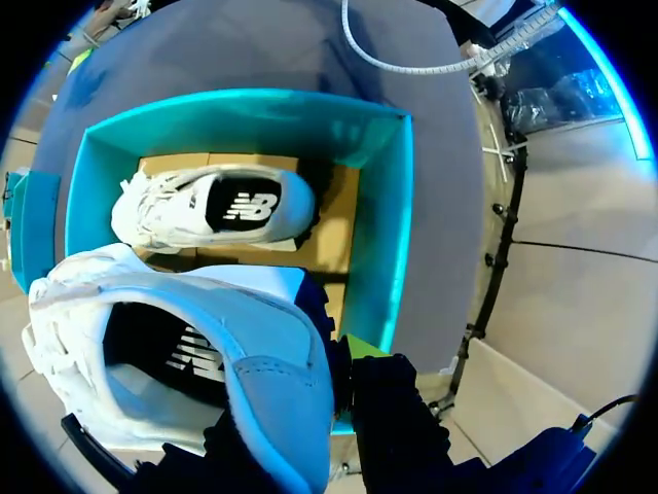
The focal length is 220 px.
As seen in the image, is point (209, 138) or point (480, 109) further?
point (480, 109)

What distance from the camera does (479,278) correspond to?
3.902ft

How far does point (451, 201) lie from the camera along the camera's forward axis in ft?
0.981

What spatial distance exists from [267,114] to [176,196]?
11.3cm

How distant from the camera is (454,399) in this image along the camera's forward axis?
1.152m

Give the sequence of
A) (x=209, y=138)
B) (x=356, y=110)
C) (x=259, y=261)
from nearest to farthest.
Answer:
(x=356, y=110)
(x=209, y=138)
(x=259, y=261)

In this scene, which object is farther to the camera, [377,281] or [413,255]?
[413,255]

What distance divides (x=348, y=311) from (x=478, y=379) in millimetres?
1377

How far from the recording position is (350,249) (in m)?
0.282

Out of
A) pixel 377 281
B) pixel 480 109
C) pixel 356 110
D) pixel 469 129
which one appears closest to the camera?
pixel 356 110

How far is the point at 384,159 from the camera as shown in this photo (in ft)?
0.615

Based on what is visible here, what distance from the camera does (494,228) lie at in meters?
1.175

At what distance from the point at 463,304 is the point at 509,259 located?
121.6 cm

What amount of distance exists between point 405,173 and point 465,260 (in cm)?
25.1

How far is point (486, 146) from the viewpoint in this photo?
1.126 meters

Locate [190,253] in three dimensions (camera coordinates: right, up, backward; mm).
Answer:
(-189, -2, -259)

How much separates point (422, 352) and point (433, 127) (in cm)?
38.0

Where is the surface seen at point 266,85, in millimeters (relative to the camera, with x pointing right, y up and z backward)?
(-93, 255, -253)

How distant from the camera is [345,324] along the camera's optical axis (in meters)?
0.261

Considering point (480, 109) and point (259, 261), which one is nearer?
point (259, 261)

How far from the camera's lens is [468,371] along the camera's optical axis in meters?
1.070

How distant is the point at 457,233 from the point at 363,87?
27.7 cm

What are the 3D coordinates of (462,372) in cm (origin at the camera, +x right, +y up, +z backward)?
(95.9, -85.2, -115.5)
